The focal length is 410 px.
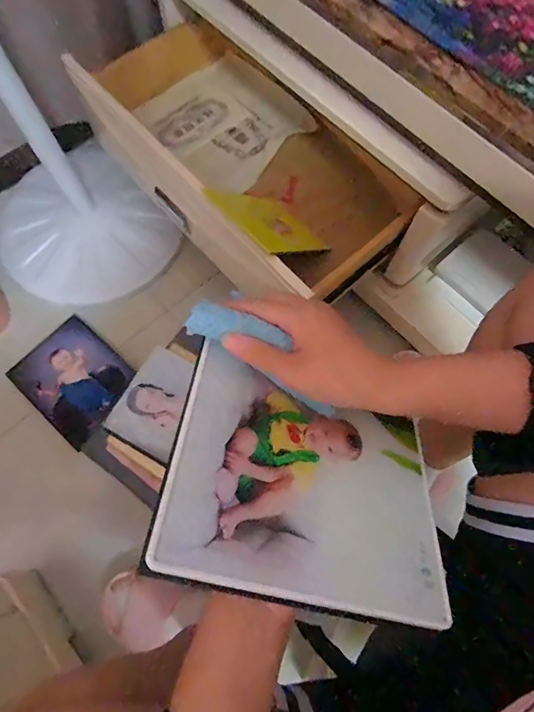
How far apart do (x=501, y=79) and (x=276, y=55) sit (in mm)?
309

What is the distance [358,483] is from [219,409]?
0.117 metres

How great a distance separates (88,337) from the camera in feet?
2.436

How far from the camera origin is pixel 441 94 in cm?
41.9

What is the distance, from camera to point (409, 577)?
0.902 ft

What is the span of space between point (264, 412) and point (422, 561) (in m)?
0.150

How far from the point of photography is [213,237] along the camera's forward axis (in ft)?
1.877

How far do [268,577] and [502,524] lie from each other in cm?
24.0

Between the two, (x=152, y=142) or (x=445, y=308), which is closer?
(x=152, y=142)

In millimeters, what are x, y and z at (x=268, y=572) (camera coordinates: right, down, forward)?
(1, 126, 240)

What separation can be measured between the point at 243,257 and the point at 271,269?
0.059 m

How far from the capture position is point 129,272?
31.61 inches

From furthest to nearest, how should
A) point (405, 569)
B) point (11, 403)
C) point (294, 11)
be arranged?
point (11, 403)
point (294, 11)
point (405, 569)

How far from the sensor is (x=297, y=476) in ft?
0.949

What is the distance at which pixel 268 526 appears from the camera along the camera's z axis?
0.258 meters

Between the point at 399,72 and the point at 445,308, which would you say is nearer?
the point at 399,72

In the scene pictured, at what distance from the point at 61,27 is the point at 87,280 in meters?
0.414

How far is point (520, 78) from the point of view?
38.2 cm

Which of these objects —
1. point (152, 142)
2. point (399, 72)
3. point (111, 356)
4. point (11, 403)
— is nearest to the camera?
point (399, 72)

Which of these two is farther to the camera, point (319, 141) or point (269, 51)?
point (319, 141)

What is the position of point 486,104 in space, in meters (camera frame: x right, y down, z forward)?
(0.210, -0.240, 0.395)

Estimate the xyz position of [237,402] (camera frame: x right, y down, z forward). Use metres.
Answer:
(-0.022, 0.035, 0.310)

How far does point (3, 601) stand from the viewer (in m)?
0.519
